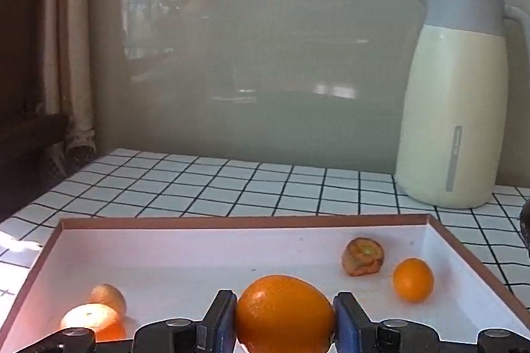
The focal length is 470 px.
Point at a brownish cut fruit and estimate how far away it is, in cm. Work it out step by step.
Location: (364, 254)
Edge pixels: (342, 256), (383, 256)
Size in the image = 383 - 342 = 41 px
Actual size ~ 3.6 cm
Depth = focal length * actual size / size in the image = 470 * 3.6 / 41 = 41.3 cm
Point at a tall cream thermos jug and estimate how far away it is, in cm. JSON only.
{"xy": [458, 80], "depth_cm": 49.7}
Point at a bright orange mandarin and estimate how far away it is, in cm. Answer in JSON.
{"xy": [284, 321], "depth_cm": 13.4}
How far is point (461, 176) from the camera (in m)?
0.53
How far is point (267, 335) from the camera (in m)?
0.13
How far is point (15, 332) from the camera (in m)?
0.24
